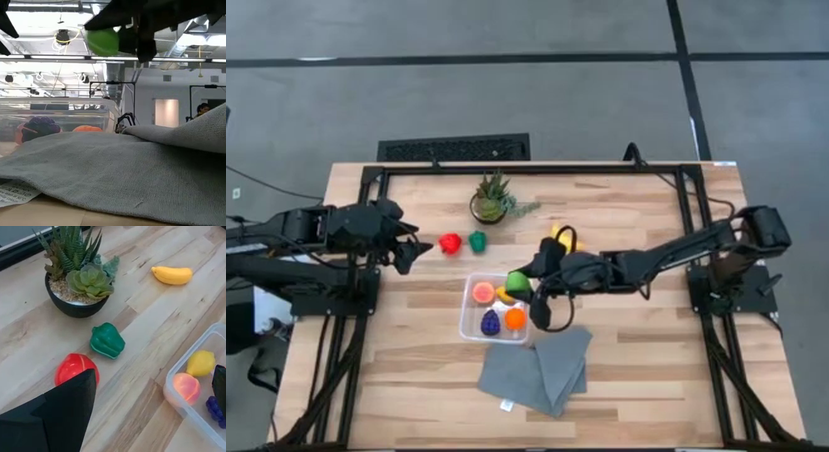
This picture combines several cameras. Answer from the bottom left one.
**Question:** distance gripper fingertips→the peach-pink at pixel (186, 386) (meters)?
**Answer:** 0.213 m

